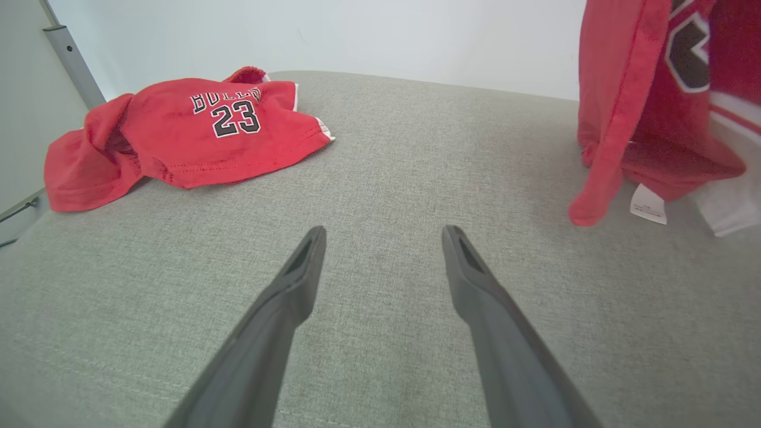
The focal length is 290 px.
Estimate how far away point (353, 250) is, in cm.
19.7
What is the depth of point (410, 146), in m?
0.27
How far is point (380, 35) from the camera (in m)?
0.60
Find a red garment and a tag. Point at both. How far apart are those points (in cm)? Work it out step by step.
Red garment: pixel (197, 132), depth ≈ 23.1 cm
Tag: pixel (645, 207), depth ≈ 23.0 cm
Offset in the image plane ≈ 37.8 cm
Depth offset = 23.1 - 23.0 = 0.1 cm
Distance = √(offset in the image plane² + depth offset²) = √(37.8² + 0.1²) = 37.8 cm
